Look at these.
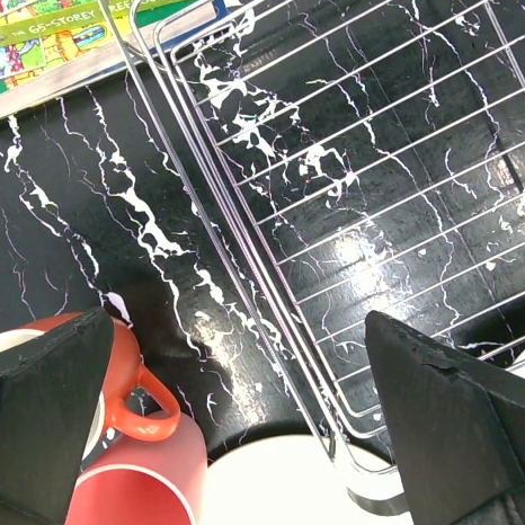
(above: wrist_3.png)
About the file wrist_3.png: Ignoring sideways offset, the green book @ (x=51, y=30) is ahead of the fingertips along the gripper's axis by two hundred eleven millimetres.
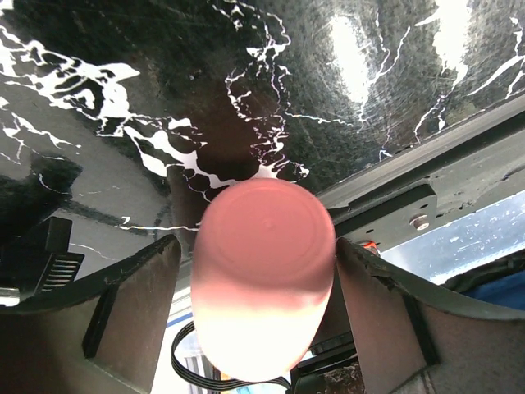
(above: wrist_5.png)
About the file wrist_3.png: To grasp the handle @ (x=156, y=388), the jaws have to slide left.
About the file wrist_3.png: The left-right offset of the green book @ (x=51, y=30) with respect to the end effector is one hundred twenty-four millimetres to the left.
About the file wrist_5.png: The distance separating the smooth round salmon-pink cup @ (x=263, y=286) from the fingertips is forty-three millimetres.
